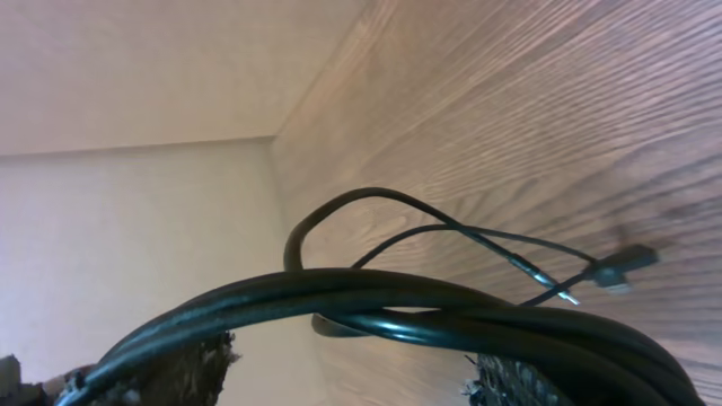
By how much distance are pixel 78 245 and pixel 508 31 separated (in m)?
0.79

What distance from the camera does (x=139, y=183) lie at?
75.4 centimetres

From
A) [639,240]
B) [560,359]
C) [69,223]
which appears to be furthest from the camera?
[69,223]

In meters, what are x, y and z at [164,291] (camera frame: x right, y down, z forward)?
(-0.391, 0.183, 0.734)

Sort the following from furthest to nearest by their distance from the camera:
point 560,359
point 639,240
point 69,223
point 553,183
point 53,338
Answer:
point 69,223, point 53,338, point 553,183, point 639,240, point 560,359

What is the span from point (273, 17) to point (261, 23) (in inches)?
0.62

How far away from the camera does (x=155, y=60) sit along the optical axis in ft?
1.39

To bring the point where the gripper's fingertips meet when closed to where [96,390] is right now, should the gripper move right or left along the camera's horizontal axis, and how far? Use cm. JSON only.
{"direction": "left", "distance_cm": 4.3}

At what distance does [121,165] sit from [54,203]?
13.2 cm

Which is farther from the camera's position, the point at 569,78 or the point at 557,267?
the point at 557,267

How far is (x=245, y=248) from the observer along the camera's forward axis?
82.3 centimetres

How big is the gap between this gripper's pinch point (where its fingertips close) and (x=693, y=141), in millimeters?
217

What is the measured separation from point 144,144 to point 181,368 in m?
0.66

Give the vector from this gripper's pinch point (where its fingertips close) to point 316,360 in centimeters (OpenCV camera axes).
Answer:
(-9.3, 32.7, 73.3)

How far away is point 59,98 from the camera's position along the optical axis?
1.467 feet

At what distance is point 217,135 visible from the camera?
692mm

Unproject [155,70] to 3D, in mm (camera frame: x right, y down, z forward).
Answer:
(-247, -159, 443)

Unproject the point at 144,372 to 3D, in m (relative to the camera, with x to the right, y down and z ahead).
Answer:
(-0.042, 0.034, 0.071)

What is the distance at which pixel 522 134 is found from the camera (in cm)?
28.2

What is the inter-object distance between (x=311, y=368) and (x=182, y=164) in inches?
21.37

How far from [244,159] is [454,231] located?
0.63 meters

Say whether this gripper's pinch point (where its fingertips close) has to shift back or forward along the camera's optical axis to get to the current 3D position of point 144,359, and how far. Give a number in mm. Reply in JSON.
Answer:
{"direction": "back", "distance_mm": 29}

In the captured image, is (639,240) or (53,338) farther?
(53,338)

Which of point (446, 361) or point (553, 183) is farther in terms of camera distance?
point (446, 361)

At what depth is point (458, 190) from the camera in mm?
352

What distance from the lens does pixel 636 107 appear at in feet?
0.70

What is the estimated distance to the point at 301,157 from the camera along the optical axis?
679 mm
